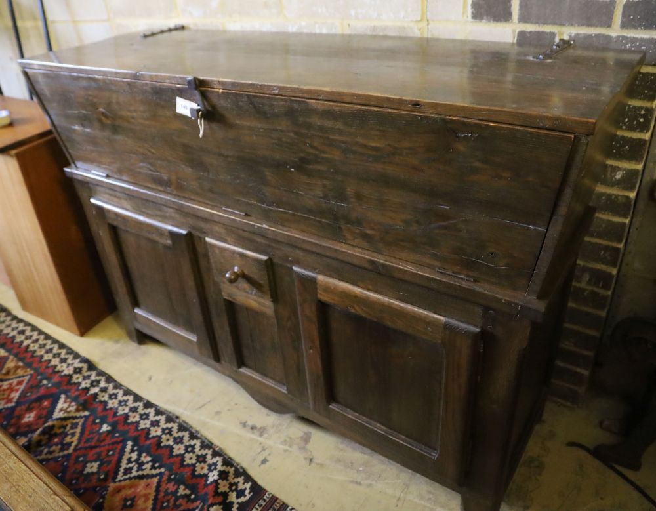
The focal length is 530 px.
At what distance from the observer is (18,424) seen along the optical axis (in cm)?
168

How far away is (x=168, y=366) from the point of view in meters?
1.88

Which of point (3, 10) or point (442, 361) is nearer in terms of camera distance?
point (442, 361)

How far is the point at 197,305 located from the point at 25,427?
0.71 m

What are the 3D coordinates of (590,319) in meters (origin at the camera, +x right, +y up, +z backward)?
(0.74, -0.18, -1.48)

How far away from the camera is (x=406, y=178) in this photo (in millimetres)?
952

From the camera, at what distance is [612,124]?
0.99 meters

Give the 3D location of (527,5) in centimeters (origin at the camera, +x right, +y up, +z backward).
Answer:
(45, 56, -119)

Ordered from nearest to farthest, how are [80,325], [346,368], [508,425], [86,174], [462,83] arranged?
1. [462,83]
2. [508,425]
3. [346,368]
4. [86,174]
5. [80,325]

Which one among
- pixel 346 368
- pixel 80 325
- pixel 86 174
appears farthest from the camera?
pixel 80 325

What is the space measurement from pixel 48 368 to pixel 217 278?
2.99ft

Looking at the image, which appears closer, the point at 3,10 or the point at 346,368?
the point at 346,368

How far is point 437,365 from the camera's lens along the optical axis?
1132mm

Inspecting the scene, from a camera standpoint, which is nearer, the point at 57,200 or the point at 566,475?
the point at 566,475

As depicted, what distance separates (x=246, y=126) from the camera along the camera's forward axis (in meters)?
1.11

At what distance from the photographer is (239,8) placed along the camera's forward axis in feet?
5.34

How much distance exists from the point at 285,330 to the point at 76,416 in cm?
84

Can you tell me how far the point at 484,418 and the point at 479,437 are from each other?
2.5 inches

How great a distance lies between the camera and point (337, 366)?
1327mm

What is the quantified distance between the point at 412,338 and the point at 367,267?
0.19 metres

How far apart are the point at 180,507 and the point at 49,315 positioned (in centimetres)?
109

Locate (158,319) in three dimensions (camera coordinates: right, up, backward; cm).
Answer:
(-57, -22, -178)

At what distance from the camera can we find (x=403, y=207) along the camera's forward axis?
99 cm
